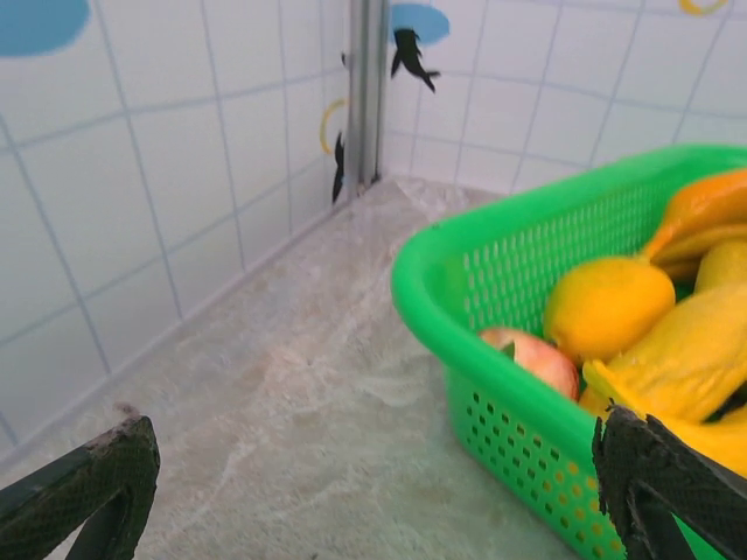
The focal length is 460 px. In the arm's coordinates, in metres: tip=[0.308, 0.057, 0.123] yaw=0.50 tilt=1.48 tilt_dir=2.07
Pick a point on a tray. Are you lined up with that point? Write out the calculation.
Tray: at (476, 364)
Spot straight below the gripper: below the image
Offset right in the image ≈ 0.035 m
Offset up in the image ≈ 0.053 m
Image right, in the arm's axes = (cos(yaw), sin(yaw)) = (cos(0.50), sin(0.50)) = (0.878, 0.479)
Image up, in the arm's axes = (-sin(yaw), cos(yaw)) = (-0.479, 0.878)
Move = offset right × image right + offset up × image up = 0.035 × (0.878, 0.479) + 0.053 × (-0.479, 0.878) = (0.005, 0.063) m
Target = tip + move = (0.308, 0.057) + (0.005, 0.063) = (0.313, 0.120) m
Distance to move = √(0.005² + 0.063²) = 0.063 m
Lined up (within 0.02 m)? 0.063 ≥ 0.02, so no
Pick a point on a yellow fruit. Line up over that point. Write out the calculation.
Yellow fruit: at (607, 306)
Spot straight below the gripper: below the image
Offset right in the image ≈ 0.128 m
Offset up in the image ≈ 0.141 m
Image right, in the arm's axes = (cos(yaw), sin(yaw)) = (cos(0.50), sin(0.50)) = (0.878, 0.479)
Image up, in the arm's axes = (-sin(yaw), cos(yaw)) = (-0.479, 0.878)
Move = offset right × image right + offset up × image up = 0.128 × (0.878, 0.479) + 0.141 × (-0.479, 0.878) = (0.045, 0.185) m
Target = tip + move = (0.308, 0.057) + (0.045, 0.185) = (0.353, 0.242) m
Distance to move = √(0.045² + 0.185²) = 0.190 m
Lined up before moving (within 0.02 m)? 0.190 ≥ 0.02, so no
